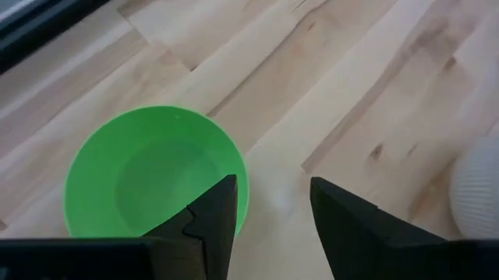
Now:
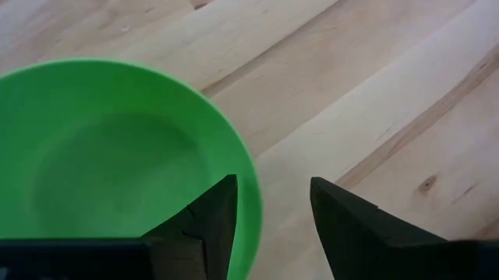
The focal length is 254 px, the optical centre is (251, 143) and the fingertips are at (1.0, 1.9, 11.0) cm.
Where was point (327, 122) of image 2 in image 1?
[290, 121]
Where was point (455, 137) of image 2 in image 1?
[390, 113]
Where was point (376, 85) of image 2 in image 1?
[319, 89]
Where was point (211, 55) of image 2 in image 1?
[207, 93]
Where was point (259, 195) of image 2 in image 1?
[247, 178]
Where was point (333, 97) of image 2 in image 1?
[291, 103]
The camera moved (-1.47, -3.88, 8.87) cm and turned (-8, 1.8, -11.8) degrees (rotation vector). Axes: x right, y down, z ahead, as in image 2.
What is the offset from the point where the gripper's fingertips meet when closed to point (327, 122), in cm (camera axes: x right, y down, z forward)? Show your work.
Same point in image 1: (290, 121)
Lens distortion: small
With the camera's turn undone = (290, 121) rotated by (8, -1.8, 11.8) degrees = (290, 93)
Disparity in x = 290 - 327 = -37 px
Pixels from centre = 290 - 251 = 39 px
Depth = (focal length * move right - pixels from centre * move ahead) / disparity = (254 * (-1.47) - 39 * 8.87) / (-37) = (-373.38 - 345.93) / (-37) = -719.31 / (-37) = 19.4 cm
Right of the camera = (x - centre x) * depth / focal length = (327 - 251) * 19.4 / 254 = 5.8 cm
Down from the camera = (y - centre y) * depth / focal length = (122 - 143) * 19.4 / 254 = -1.6 cm
From the fingertips = (right, down, depth) - fingertips = (5.8, -1.6, 19.4) - (1.0, 1.9, 11.0) = (4.8, -3.5, 8.4) cm
Between the fingers? no
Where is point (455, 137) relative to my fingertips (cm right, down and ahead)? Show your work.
Same point in image 1: (390, 113)
Lens distortion: small
With the camera's turn undone = (390, 113) rotated by (8, -1.8, 11.8) degrees = (389, 106)
Disparity in x = 389 - 455 = -66 px
Pixels from centre = 389 - 251 = 138 px
Depth = (focal length * move right - pixels from centre * move ahead) / disparity = (254 * (-1.47) - 138 * 8.87) / (-66) = (-373.38 - 1224.06) / (-66) = -1597.44 / (-66) = 24.2 cm
Right of the camera: about 19.8 cm
Down from the camera: about -0.6 cm
From the fingertips = (right, down, depth) - fingertips = (19.8, -0.6, 24.2) - (1.0, 1.9, 11.0) = (18.8, -2.5, 13.2) cm
Between the fingers? no
